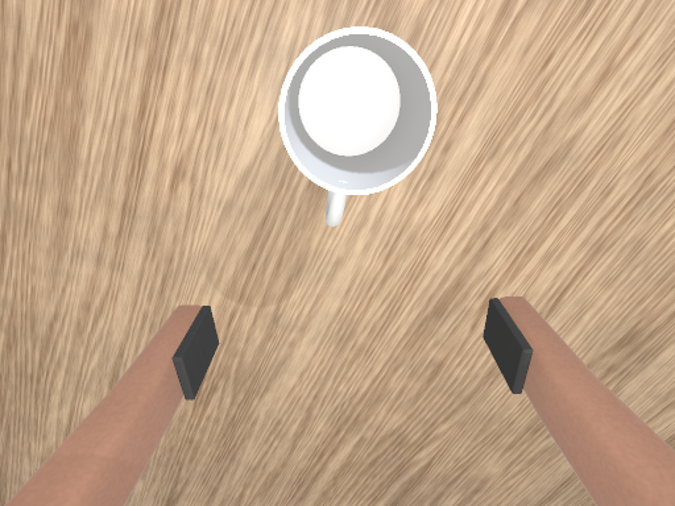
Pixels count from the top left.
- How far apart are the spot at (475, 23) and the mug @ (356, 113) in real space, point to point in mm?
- approximately 106 mm
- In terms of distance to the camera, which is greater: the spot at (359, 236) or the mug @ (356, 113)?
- the spot at (359, 236)
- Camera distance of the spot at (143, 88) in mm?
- approximately 281 mm
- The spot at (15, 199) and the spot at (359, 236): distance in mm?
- approximately 305 mm
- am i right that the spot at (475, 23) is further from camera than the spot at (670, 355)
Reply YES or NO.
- NO
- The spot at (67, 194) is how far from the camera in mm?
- approximately 317 mm
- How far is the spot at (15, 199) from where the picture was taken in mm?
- approximately 319 mm
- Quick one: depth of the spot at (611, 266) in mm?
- approximately 359 mm
